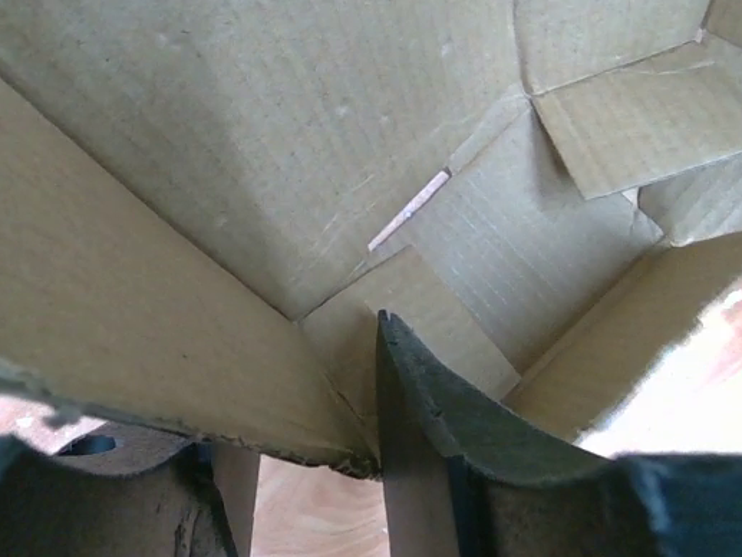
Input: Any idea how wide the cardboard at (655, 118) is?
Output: Approx. 47 millimetres
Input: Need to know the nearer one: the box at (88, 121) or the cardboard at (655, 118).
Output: The box
